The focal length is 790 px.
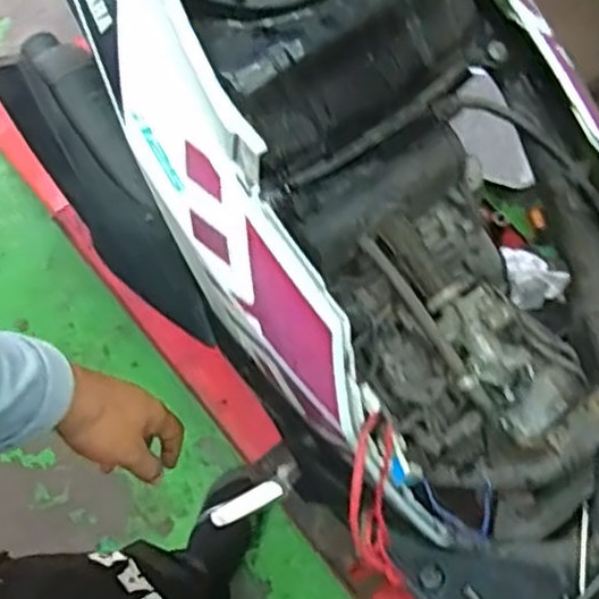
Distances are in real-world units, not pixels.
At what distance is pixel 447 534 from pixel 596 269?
1.058 ft

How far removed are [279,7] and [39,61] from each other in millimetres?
485

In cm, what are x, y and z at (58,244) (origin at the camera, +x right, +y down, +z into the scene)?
(-44.5, -10.1, 152.6)

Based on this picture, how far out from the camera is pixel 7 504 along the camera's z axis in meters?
1.390

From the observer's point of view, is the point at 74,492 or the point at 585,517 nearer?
the point at 585,517

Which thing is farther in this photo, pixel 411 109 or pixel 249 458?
pixel 249 458

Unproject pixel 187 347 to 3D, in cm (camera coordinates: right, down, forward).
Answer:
(-18.3, 8.0, 132.8)

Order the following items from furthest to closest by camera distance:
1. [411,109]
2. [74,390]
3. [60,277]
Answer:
[60,277], [411,109], [74,390]

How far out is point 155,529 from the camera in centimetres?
133.1

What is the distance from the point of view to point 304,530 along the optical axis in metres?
1.151

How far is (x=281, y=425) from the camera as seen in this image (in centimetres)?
81.8

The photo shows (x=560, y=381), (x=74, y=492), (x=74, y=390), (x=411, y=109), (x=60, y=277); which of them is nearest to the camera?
(x=74, y=390)

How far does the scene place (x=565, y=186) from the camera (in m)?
0.797

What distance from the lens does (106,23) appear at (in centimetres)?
64.5

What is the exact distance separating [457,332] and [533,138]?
209 mm

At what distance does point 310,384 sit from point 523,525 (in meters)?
0.404

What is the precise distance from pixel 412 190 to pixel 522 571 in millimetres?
462

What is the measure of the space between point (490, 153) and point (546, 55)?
3.372 feet

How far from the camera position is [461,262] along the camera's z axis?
89.9 cm

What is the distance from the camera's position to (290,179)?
689mm

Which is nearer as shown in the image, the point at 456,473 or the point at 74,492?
the point at 456,473

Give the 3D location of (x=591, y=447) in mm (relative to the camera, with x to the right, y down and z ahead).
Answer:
(276, 140, 721)

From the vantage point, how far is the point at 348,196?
31.16 inches
